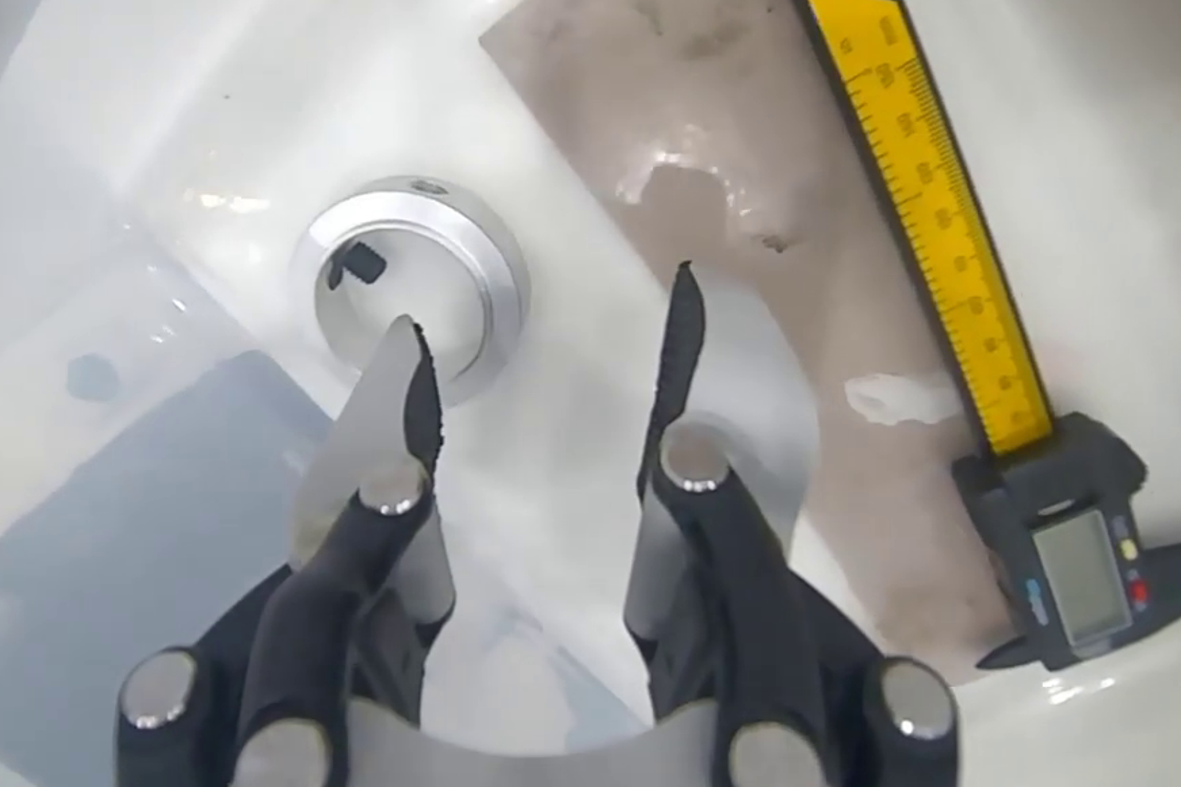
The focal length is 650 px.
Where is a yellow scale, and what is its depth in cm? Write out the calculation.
Pixel: (866, 31)
Endpoints: (899, 216), (970, 187)
Apparent size = sqrt((970 - 899)^2 + (216 - 187)^2) = 77 px
Physical size: about 1.4 cm
Depth = focal length * physical size / apparent size = 650 * 1.4 / 77 = 11.8 cm
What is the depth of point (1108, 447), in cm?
13.0
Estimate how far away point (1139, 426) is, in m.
0.142
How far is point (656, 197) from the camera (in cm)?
13.2
